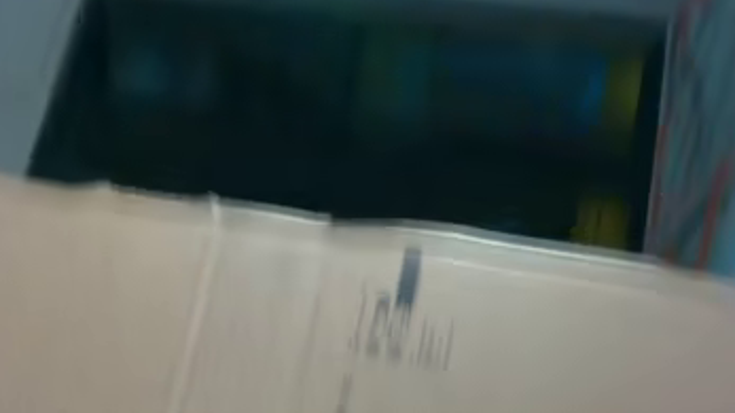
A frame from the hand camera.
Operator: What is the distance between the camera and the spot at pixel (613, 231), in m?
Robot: 2.374 m
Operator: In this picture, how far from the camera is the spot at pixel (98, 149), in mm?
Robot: 2663 mm
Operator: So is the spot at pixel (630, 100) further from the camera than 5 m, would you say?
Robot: nope
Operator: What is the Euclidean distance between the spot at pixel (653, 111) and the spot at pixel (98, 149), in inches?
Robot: 81.0 in
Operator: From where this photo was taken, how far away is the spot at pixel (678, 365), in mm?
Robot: 703 mm
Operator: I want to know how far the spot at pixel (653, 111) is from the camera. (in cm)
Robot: 251.0 cm
